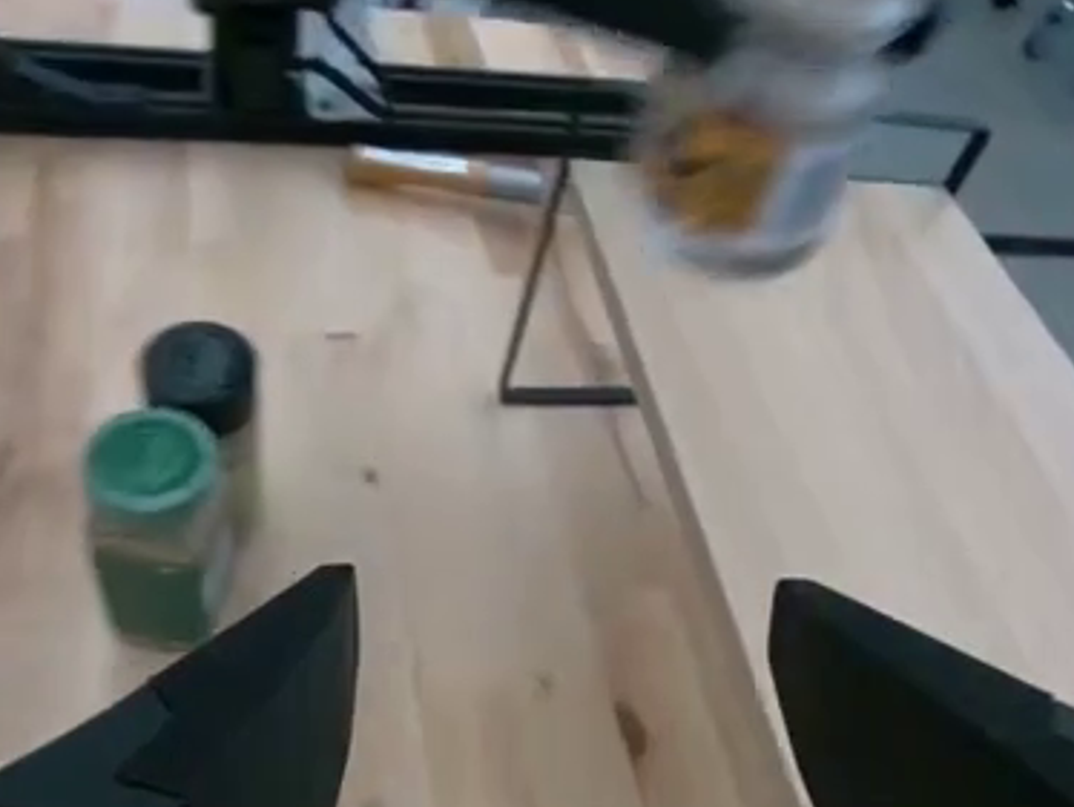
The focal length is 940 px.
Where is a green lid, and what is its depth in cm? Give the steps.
Position in the image: (150, 452)
Endpoints: (84, 462), (216, 462)
Size in pixels = 216 - 84 = 132 px
Actual size ≈ 4.3 cm
Distance = focal length * actual size / size in pixels = 940 * 4.3 / 132 = 30.6 cm
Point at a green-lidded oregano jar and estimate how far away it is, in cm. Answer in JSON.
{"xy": [165, 547], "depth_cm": 32.1}
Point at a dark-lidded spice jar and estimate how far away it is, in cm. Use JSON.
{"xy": [202, 357], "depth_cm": 35.1}
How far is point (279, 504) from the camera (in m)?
0.443
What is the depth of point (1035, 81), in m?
2.705
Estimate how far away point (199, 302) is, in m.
0.513
